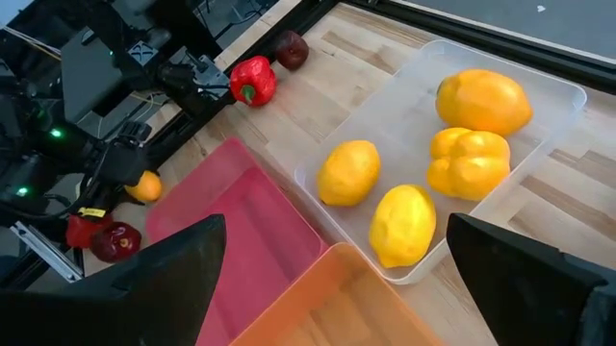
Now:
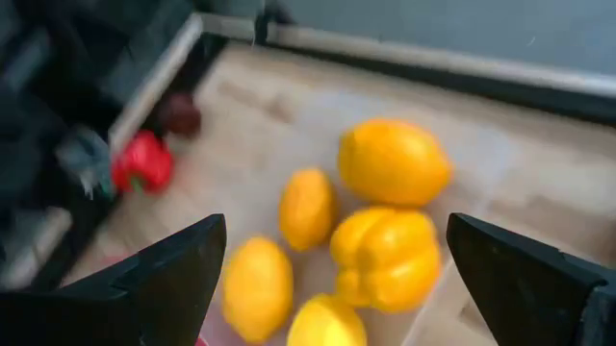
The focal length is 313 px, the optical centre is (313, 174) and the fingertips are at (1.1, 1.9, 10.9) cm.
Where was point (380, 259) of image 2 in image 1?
[471, 151]
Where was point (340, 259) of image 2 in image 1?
[435, 150]
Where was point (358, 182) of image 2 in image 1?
[454, 111]
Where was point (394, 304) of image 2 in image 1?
[474, 183]
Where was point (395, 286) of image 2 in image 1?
[478, 170]
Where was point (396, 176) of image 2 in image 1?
[488, 108]
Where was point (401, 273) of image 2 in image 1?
[484, 163]
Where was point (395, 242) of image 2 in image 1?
[483, 144]
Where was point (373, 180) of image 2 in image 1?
[469, 109]
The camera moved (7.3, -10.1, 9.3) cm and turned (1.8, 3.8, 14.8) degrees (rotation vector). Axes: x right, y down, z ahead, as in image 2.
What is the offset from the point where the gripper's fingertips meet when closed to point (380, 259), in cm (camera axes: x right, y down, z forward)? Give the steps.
Match in image 1: (471, 151)
Lens distortion: small
Corrected for the turn = (471, 151) rotated by (-1.8, -3.8, -14.8) degrees = (436, 126)
Shift in y = 126 - 259 = -133 px
Pixels from centre = 126 - 174 = -48 px
Depth = (focal length × move down - pixels from centre × move ahead) / shift = (313 × (-10.1) - (-48) × 9.3) / (-133) = (-3161.3 - (-446.4)) / (-133) = -2714.9 / (-133) = 20.4 cm
Right of the camera = (x - centre x) × depth / focal length = (380 - 313) × 20.4 / 313 = 4.4 cm
Down from the camera = (y - centre y) × depth / focal length = (259 - 174) × 20.4 / 313 = 5.5 cm
From the fingertips = (right, down, depth) - fingertips = (4.4, 5.5, 20.4) - (1.1, 1.9, 10.9) = (3.3, 3.6, 9.5) cm
Between the fingers? no
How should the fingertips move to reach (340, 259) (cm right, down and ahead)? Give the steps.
Match in image 1: (435, 150)
Lens distortion: small
Corrected for the turn = (435, 150) rotated by (-1.8, -3.8, -14.8) degrees = (403, 133)
Shift in y = 133 - 259 = -126 px
Pixels from centre = 133 - 174 = -41 px
Depth = (focal length × move down - pixels from centre × move ahead) / shift = (313 × (-10.1) - (-41) × 9.3) / (-126) = (-3161.3 - (-381.3)) / (-126) = -2780 / (-126) = 22.1 cm
Right of the camera = (x - centre x) × depth / focal length = (340 - 313) × 22.1 / 313 = 1.9 cm
Down from the camera = (y - centre y) × depth / focal length = (259 - 174) × 22.1 / 313 = 6.0 cm
From the fingertips = (right, down, depth) - fingertips = (1.9, 6.0, 22.1) - (1.1, 1.9, 10.9) = (0.8, 4.1, 11.2) cm
Between the fingers? no
